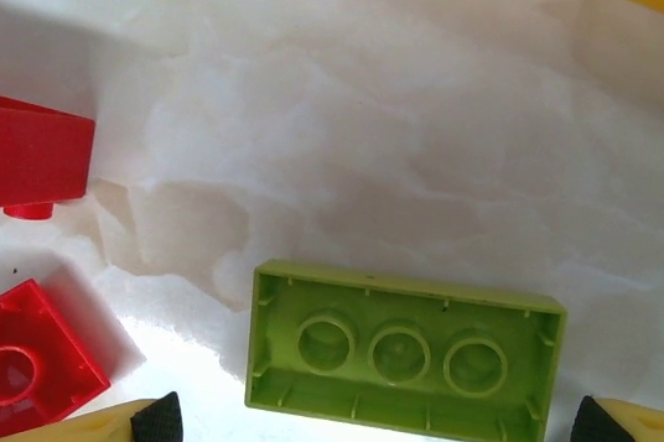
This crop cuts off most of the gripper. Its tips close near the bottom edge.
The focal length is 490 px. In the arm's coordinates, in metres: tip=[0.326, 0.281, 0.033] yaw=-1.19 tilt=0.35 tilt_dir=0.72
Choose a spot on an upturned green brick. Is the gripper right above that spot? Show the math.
Upturned green brick: pixel (403, 352)
Spot straight below the gripper: (383, 386)
Gap right in the image ≈ 0.004 m
Gap up in the image ≈ 0.008 m
Image right, in the arm's axes = (cos(yaw), sin(yaw)) = (cos(-1.19), sin(-1.19)) = (0.372, -0.928)
Image up, in the arm's axes = (-sin(yaw), cos(yaw)) = (0.928, 0.372)
Move = gap right * image right + gap up * image up = 0.004 * (0.372, -0.928) + 0.008 * (0.928, 0.372) = (0.009, -0.001) m
New position = tip + move = (0.326, 0.281) + (0.009, -0.001) = (0.335, 0.280) m
Length of the move = sqrt(0.009^2 + (-0.001)^2) = 0.009 m
Lined up (within 0.02 m)? 0.009 < 0.02, so yes
